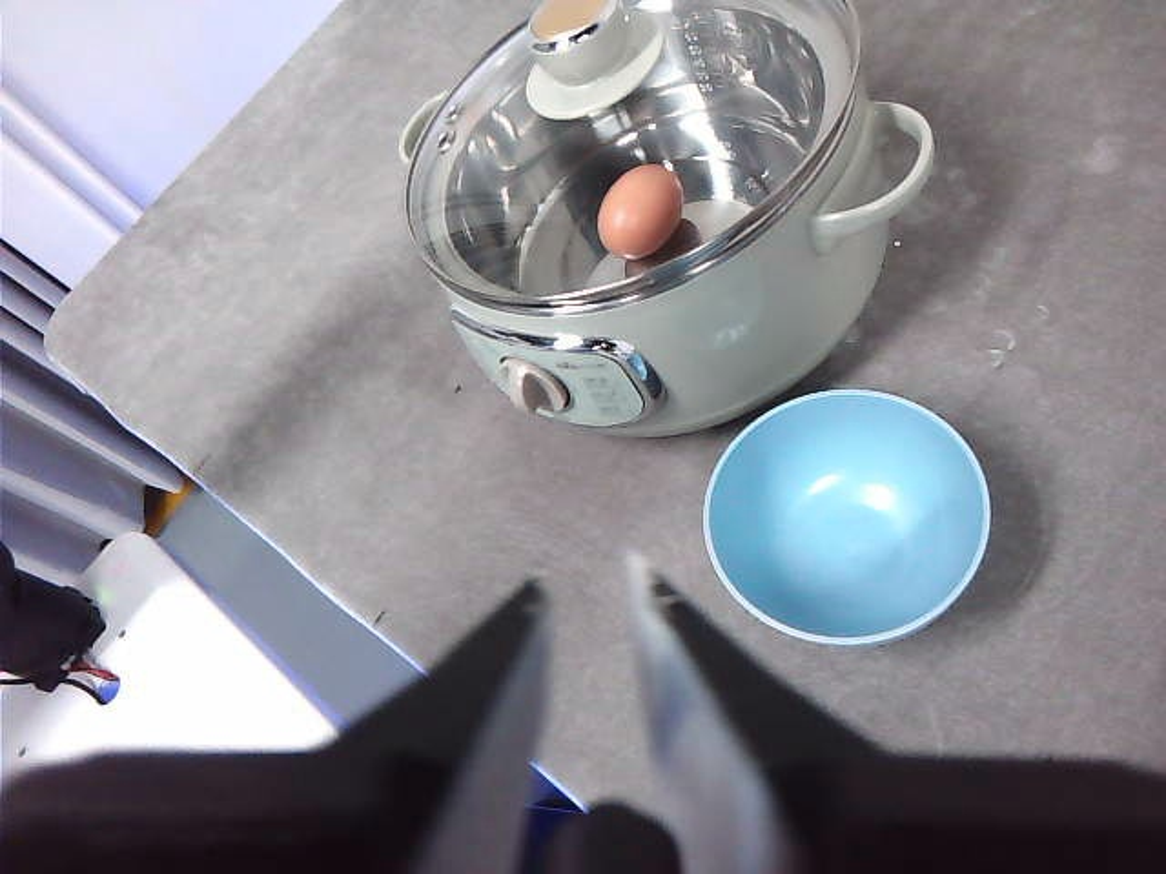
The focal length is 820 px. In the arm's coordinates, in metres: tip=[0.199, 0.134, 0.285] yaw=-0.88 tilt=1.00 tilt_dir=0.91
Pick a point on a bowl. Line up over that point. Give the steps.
Bowl: pixel (848, 508)
Where the gripper would land: (796, 844)
Gap right in the image ≈ 0.045 m
Gap up in the image ≈ 0.144 m
Image right, in the arm's axes = (cos(yaw), sin(yaw)) = (cos(-0.88), sin(-0.88)) = (0.637, -0.771)
Image up, in the arm's axes = (-sin(yaw), cos(yaw)) = (0.771, 0.637)
Move = gap right × image right + gap up × image up = 0.045 × (0.637, -0.771) + 0.144 × (0.771, 0.637) = (0.140, 0.057) m
Goal = tip + move = (0.199, 0.134) + (0.140, 0.057) = (0.339, 0.191) m
Distance to move = √(0.140² + 0.057²) = 0.151 m
Already lined up (within 0.02 m)? 0.151 ≥ 0.02, so no
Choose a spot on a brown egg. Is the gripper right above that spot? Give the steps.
Brown egg: pixel (642, 204)
Where the gripper would land: (796, 844)
Gap right in the image ≈ -0.034 m
Gap up in the image ≈ 0.306 m
Image right, in the arm's axes = (cos(yaw), sin(yaw)) = (cos(-0.88), sin(-0.88)) = (0.637, -0.771)
Image up, in the arm's axes = (-sin(yaw), cos(yaw)) = (0.771, 0.637)
Move = gap right × image right + gap up × image up = -0.034 × (0.637, -0.771) + 0.306 × (0.771, 0.637) = (0.214, 0.221) m
Goal = tip + move = (0.199, 0.134) + (0.214, 0.221) = (0.413, 0.355) m
Distance to move = √(0.214² + 0.221²) = 0.308 m
Lined up (within 0.02 m)? 0.308 ≥ 0.02, so no
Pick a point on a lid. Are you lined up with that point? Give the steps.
Lid: pixel (726, 91)
Where the gripper would land: (796, 844)
Gap right in the image ≈ 0.019 m (measured in the arm's xy plane; from this camera angle, the point appears left of the landing spot)
Gap up in the image ≈ 0.373 m
Image right, in the arm's axes = (cos(yaw), sin(yaw)) = (cos(-0.88), sin(-0.88)) = (0.637, -0.771)
Image up, in the arm's axes = (-sin(yaw), cos(yaw)) = (0.771, 0.637)
Move = gap right × image right + gap up × image up = 0.019 × (0.637, -0.771) + 0.373 × (0.771, 0.637) = (0.300, 0.223) m
Goal = tip + move = (0.199, 0.134) + (0.300, 0.223) = (0.499, 0.357) m
Distance to move = √(0.300² + 0.223²) = 0.374 m
Lined up (within 0.02 m)? 0.374 ≥ 0.02, so no
